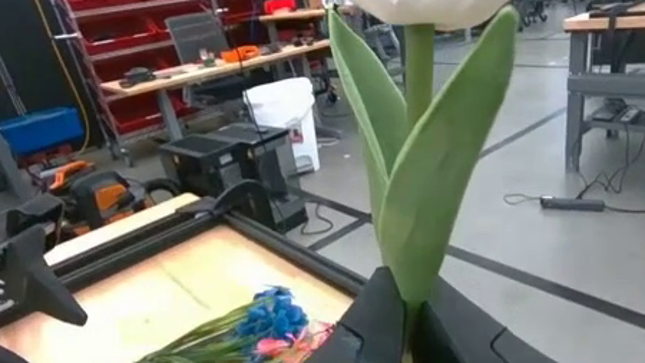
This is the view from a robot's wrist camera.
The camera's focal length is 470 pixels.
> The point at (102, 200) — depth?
Looks like 79.6 inches.
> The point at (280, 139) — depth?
Looks like 98.2 inches.
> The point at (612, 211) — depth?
Looks like 84.5 inches.
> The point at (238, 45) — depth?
Looks like 168.7 inches.
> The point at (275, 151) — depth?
Looks like 97.8 inches.
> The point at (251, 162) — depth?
Looks like 93.3 inches.
